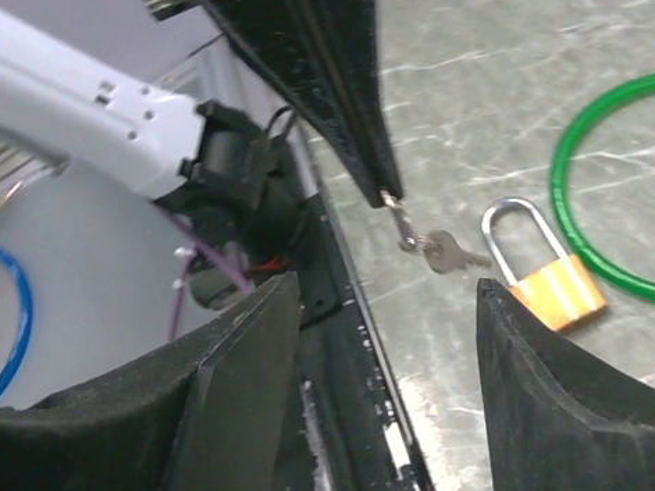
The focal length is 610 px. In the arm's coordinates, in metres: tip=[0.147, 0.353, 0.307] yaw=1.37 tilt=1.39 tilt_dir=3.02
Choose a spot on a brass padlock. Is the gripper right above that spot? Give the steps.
Brass padlock: pixel (558, 292)
Going straight down, the gripper lands at: (576, 448)
Offset right in the image ≈ 0.002 m
Offset up in the image ≈ 0.098 m
Image right, in the arm's axes = (cos(yaw), sin(yaw)) = (cos(1.37), sin(1.37)) = (0.199, 0.980)
Image up, in the arm's axes = (-sin(yaw), cos(yaw)) = (-0.980, 0.199)
Move = offset right × image right + offset up × image up = 0.002 × (0.199, 0.980) + 0.098 × (-0.980, 0.199) = (-0.096, 0.021) m
Target = tip + move = (0.147, 0.353) + (-0.096, 0.021) = (0.051, 0.374) m
Length of the move = √((-0.096)² + 0.021²) = 0.098 m
Lined up (within 0.02 m)? 0.098 ≥ 0.02, so no
